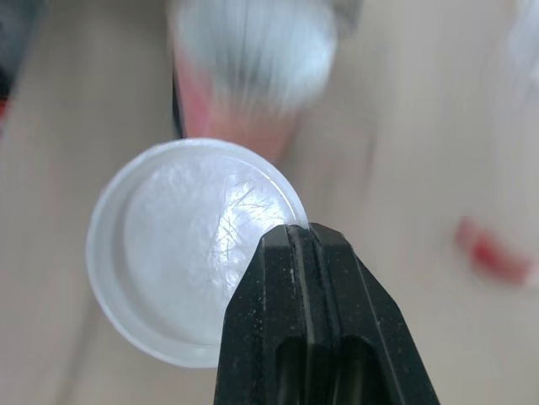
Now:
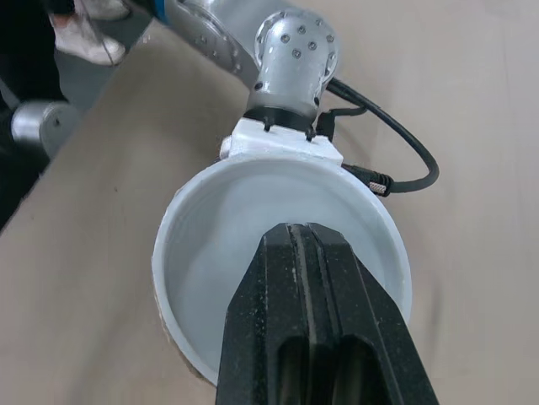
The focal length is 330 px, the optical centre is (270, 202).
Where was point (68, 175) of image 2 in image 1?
[45, 61]
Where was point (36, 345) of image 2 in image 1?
[67, 197]
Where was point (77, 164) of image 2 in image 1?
[49, 51]
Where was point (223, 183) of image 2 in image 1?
moved
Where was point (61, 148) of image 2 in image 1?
[29, 37]
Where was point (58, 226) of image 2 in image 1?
[52, 105]
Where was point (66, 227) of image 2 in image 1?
[59, 105]
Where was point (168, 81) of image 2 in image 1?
out of view
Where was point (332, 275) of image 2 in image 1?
on the gripper
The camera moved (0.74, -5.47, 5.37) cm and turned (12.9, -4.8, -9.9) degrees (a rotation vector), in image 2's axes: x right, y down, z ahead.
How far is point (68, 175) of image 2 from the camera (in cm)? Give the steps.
Match in image 1: (45, 61)
Lens distortion: small
With the camera's turn undone = (45, 61) rotated by (-12.9, 4.8, 9.9) degrees = (116, 117)
Parallax in y = 117 - 175 = -58 px
Pixels from centre = 117 - 202 = -85 px
Depth = (focal length * move down - pixels from centre * move ahead) / parallax = (330 * (-5.47) - (-85) * 5.37) / (-58) = (-1805.1 - (-456.45)) / (-58) = -1348.65 / (-58) = 23.3 cm
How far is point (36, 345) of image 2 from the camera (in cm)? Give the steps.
Match in image 1: (67, 197)
Lens distortion: small
With the camera's turn undone = (67, 197) rotated by (-12.9, 4.8, 9.9) degrees = (99, 239)
Parallax in y = 239 - 345 = -106 px
Pixels from centre = 239 - 202 = 37 px
Depth = (focal length * move down - pixels from centre * move ahead) / parallax = (330 * (-5.47) - 37 * 5.37) / (-106) = (-1805.1 - 198.69) / (-106) = -2003.79 / (-106) = 18.9 cm
